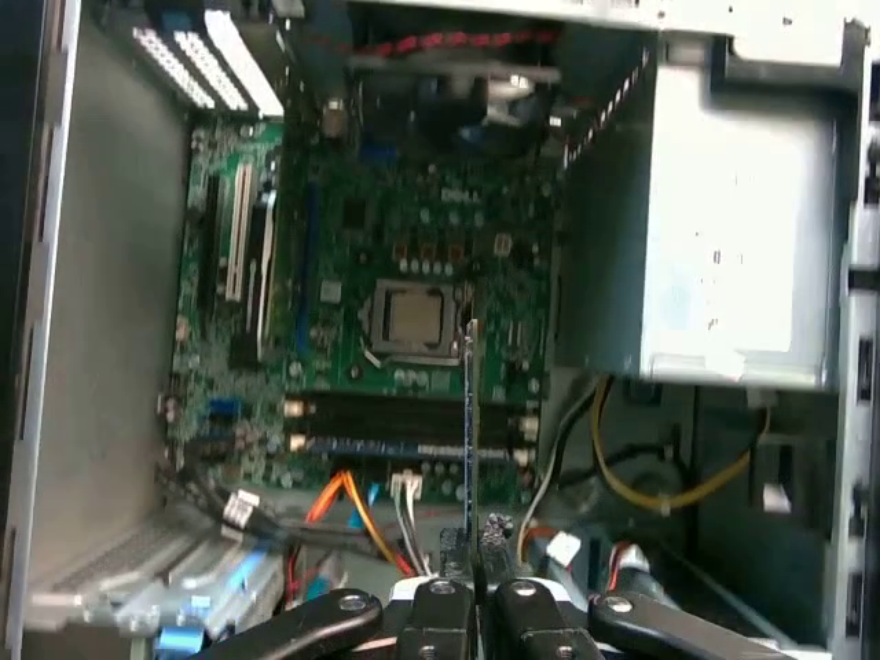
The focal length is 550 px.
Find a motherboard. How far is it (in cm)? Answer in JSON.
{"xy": [337, 268], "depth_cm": 36.0}
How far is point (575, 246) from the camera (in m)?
0.337
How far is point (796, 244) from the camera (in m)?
0.224
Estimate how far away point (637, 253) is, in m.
0.233
